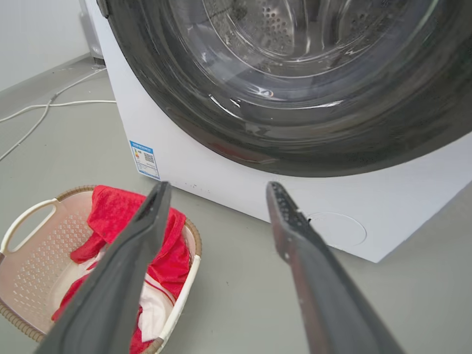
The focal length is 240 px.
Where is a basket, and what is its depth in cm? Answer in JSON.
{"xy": [31, 274], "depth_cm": 43.4}
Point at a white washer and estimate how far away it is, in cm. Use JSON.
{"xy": [367, 205], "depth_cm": 42.4}
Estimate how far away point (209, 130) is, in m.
0.41
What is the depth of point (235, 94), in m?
0.37
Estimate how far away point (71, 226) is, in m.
0.50
